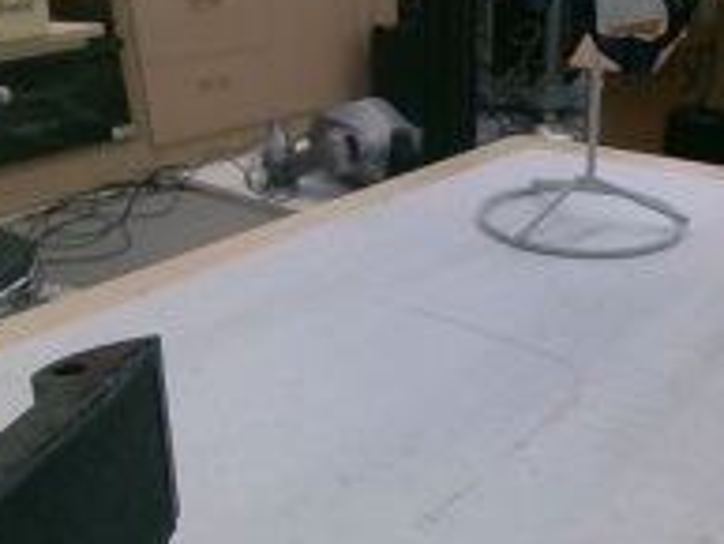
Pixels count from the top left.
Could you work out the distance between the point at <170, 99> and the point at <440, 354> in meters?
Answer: 2.69 metres
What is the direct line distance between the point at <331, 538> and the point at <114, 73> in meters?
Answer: 2.74 metres
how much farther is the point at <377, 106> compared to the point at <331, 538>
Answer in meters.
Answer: 2.28 metres
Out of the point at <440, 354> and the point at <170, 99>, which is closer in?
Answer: The point at <440, 354>
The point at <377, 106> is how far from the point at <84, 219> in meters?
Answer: 0.96 metres
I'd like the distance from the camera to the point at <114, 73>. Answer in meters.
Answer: 2.79 metres
